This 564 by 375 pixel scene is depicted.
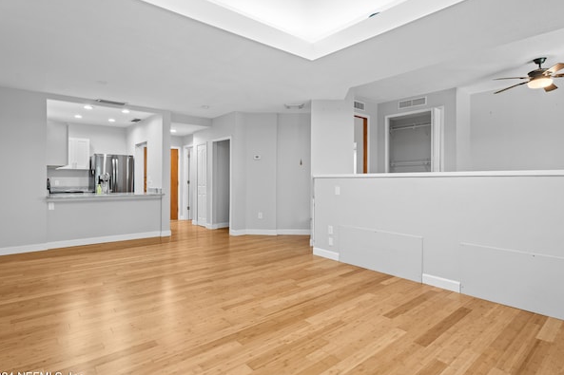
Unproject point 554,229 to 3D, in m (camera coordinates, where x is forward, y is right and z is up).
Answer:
(2.63, 2.35, -0.36)

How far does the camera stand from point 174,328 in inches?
94.2

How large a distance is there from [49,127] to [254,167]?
4548 mm

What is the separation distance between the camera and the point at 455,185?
3252mm

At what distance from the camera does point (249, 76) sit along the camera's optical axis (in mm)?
4435

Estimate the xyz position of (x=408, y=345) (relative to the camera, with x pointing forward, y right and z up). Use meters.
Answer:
(2.15, 0.90, -1.12)

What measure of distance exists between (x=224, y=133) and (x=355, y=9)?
4446 mm

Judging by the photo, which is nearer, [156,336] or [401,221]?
[156,336]

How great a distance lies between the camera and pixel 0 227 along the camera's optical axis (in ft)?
15.8

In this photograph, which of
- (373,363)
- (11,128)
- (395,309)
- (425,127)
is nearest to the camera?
(373,363)

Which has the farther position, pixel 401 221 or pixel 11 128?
pixel 11 128

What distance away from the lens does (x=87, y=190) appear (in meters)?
8.20

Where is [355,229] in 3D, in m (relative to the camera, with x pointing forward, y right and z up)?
(4.32, 1.04, -0.59)

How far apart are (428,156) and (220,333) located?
7321 millimetres

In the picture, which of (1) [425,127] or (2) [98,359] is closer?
(2) [98,359]

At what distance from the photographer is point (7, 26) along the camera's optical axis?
2947 millimetres

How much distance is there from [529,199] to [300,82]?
323cm

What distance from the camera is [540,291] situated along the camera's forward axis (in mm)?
2668

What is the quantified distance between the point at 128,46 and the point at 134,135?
5.08 metres

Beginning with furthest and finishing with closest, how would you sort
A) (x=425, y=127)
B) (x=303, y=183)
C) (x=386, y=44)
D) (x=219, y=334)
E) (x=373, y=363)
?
1. (x=425, y=127)
2. (x=303, y=183)
3. (x=386, y=44)
4. (x=219, y=334)
5. (x=373, y=363)

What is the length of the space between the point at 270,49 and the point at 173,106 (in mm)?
3534

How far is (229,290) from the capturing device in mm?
3245

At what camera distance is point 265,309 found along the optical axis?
275 centimetres
